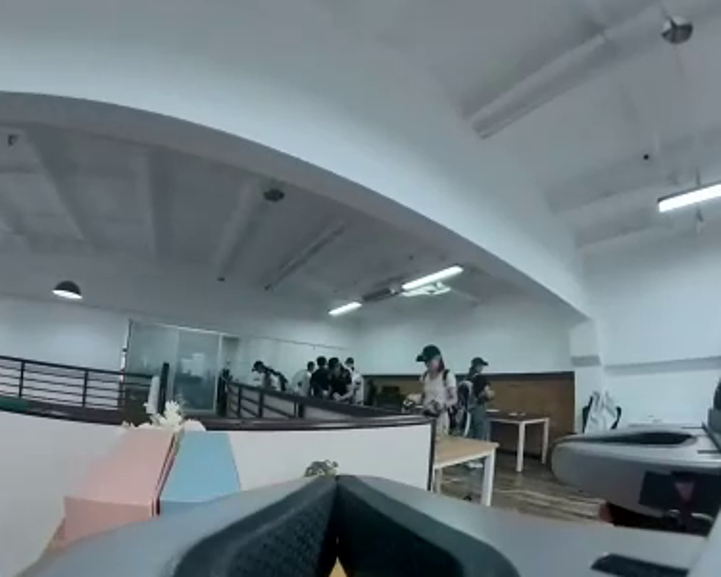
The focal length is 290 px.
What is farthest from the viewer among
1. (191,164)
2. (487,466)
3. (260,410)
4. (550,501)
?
(260,410)

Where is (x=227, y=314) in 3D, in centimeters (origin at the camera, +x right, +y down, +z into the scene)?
(-264.7, 47.7, 541.9)

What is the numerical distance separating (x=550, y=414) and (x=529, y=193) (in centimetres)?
319.2

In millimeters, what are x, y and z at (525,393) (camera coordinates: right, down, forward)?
(2710, 1613, 4207)

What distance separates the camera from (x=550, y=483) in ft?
9.171

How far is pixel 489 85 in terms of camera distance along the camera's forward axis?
2.289 m

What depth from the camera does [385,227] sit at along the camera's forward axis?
4361mm

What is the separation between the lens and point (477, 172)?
93.57 inches

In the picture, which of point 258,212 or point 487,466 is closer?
point 487,466

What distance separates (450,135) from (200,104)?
189.9 cm

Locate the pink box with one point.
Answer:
(124, 489)

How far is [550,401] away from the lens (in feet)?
12.665

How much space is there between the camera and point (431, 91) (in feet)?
7.491

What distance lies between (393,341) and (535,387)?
9.384ft

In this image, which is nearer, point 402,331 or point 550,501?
point 550,501

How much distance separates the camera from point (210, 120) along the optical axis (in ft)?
3.586

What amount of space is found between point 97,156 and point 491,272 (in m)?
4.532

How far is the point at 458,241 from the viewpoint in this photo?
78.54 inches
